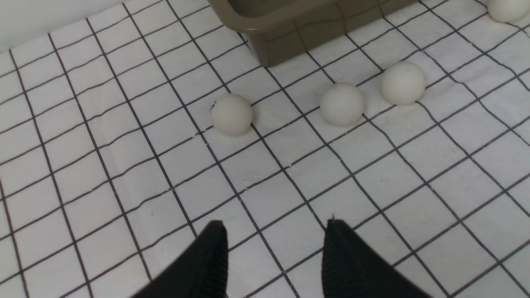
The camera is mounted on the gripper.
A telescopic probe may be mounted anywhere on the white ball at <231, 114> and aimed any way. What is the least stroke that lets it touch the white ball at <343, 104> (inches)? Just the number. 2.5
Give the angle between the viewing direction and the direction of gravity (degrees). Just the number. 29
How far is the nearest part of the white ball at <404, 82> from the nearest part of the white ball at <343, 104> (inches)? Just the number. 1.0
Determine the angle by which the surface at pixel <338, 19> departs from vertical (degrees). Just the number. 14
